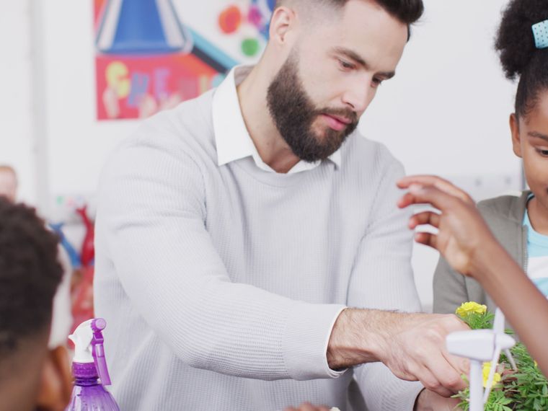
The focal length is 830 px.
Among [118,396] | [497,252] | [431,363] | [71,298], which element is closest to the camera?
[497,252]

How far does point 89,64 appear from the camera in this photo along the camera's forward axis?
149 inches

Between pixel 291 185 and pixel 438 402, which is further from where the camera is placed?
pixel 291 185

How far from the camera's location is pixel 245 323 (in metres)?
1.41

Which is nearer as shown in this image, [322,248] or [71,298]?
[322,248]

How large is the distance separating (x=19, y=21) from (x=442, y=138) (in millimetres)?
2033

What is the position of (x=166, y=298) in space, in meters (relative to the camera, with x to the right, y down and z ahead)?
(-0.19, 0.17, 1.50)

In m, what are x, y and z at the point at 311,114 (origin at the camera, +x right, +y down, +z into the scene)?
(0.09, -0.21, 1.91)

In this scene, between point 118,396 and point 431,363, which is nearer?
point 431,363

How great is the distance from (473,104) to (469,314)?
2736 mm

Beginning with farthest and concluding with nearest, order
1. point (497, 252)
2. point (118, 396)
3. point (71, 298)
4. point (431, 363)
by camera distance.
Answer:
1. point (71, 298)
2. point (118, 396)
3. point (431, 363)
4. point (497, 252)

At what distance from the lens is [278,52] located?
6.51 feet

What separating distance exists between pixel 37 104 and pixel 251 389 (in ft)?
8.13

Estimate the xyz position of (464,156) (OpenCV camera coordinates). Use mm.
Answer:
(907, -235, 3953)

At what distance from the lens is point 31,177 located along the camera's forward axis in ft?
12.7

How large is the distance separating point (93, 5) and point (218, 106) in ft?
6.80

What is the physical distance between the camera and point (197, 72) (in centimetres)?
385

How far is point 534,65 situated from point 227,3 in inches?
83.1

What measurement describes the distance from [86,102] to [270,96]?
81.2 inches

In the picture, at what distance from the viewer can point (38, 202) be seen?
3.83 metres

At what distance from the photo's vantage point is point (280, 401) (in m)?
1.78

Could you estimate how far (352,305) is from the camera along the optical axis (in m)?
1.93

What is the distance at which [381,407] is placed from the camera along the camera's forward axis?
5.66 feet
